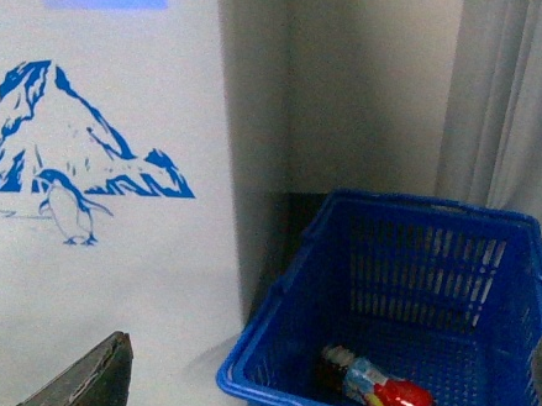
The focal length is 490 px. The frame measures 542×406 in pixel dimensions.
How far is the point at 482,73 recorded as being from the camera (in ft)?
2.55

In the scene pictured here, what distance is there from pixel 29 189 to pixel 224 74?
22.1 cm

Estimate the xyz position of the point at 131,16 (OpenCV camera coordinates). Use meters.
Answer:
(-0.108, -0.144, 0.396)

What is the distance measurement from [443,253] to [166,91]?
545 millimetres

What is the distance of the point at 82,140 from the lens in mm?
446

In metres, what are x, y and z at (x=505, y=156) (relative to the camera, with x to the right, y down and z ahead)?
(0.357, -0.071, 0.741)

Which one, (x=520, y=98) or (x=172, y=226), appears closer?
(x=172, y=226)

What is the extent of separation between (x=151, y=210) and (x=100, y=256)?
0.08 metres

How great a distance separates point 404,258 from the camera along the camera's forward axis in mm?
808

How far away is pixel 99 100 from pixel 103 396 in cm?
38.2

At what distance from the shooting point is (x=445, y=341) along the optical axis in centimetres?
80.3

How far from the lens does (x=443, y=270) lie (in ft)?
2.62

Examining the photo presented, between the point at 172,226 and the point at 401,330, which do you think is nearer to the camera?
the point at 172,226

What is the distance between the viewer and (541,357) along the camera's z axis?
3.65 inches

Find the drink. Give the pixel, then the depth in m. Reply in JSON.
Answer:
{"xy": [389, 397], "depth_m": 0.655}

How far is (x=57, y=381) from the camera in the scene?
0.08 meters

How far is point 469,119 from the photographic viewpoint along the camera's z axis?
2.767 feet
